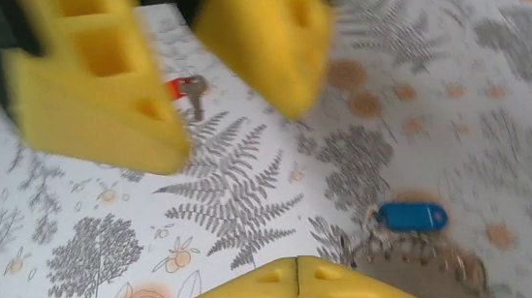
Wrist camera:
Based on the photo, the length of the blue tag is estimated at 2 inches.
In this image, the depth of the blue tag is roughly 10 inches.
